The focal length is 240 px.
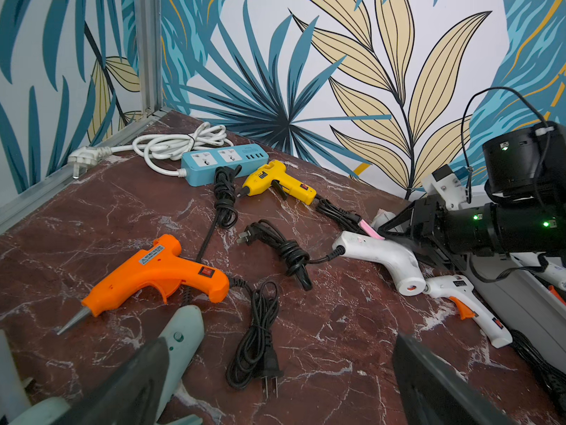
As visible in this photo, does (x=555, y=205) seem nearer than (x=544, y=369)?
Yes

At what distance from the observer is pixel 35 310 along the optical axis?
0.218 metres

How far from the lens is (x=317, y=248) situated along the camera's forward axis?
0.385 m

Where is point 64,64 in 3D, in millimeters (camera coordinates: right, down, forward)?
(-320, -203, 342)

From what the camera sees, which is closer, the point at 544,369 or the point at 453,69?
the point at 544,369

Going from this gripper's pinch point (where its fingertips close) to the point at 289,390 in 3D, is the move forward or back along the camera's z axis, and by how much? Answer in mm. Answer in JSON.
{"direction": "forward", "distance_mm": 145}

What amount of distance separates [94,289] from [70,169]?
230 mm

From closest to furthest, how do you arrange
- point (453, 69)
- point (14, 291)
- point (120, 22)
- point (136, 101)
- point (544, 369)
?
point (14, 291) → point (544, 369) → point (120, 22) → point (453, 69) → point (136, 101)

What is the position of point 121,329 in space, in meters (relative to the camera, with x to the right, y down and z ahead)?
(-0.157, 0.106, 0.230)

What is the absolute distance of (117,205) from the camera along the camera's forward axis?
31.9cm

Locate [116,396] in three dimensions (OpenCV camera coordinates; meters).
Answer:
(-0.047, 0.049, 0.067)

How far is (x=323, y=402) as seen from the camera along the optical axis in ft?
0.795

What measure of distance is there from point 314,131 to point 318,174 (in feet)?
0.317

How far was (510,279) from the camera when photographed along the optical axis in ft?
1.242

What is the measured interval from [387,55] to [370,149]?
0.181 metres

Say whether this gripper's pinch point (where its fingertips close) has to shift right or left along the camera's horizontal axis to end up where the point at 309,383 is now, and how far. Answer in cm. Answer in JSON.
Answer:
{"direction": "right", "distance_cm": 2.9}

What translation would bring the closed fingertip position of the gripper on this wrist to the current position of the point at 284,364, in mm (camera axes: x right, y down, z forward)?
(3, 102, 160)

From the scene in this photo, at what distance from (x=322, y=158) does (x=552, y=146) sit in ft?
1.303

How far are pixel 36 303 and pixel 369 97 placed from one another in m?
0.589

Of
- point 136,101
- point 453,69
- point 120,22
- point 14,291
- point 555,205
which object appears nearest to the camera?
point 14,291

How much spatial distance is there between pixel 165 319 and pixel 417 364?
0.244 meters

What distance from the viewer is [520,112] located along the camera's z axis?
1.595 feet

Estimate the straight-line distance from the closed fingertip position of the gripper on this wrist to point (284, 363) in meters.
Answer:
0.190

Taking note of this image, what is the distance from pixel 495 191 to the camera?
0.935 ft

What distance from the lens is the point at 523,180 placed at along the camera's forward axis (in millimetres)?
263

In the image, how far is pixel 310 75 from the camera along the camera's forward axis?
49.3 cm

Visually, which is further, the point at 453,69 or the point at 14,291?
the point at 453,69
